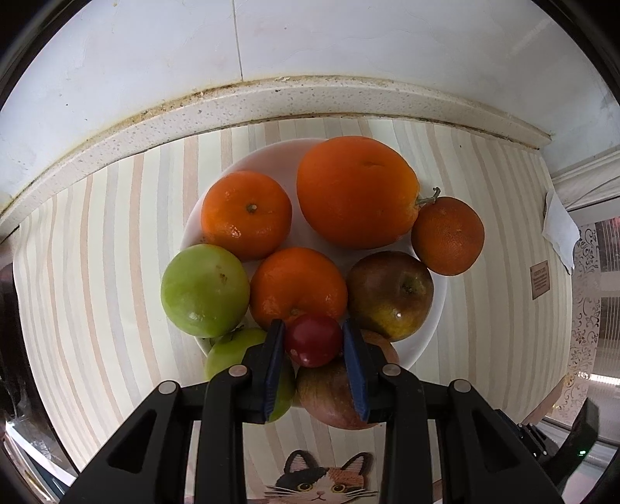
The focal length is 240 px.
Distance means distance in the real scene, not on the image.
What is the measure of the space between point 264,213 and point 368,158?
0.068m

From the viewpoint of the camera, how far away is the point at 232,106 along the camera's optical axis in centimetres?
16.8

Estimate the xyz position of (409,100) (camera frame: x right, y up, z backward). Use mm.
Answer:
(103, 170, -189)

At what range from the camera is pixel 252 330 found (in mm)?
127

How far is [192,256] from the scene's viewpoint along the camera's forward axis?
0.110 metres

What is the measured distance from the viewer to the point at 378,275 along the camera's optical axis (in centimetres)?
14.0

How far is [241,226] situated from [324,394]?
0.103 metres

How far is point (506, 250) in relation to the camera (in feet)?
0.726

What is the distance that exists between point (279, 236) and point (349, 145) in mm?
70

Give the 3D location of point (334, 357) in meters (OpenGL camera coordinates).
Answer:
(0.012, -0.048, -0.114)

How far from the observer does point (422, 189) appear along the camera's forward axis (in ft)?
0.692

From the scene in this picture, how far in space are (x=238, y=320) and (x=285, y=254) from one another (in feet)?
0.155

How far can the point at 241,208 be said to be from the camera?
0.436ft

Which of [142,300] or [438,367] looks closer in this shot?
[142,300]

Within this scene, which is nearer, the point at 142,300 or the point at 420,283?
the point at 420,283

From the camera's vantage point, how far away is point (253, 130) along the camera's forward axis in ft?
0.643
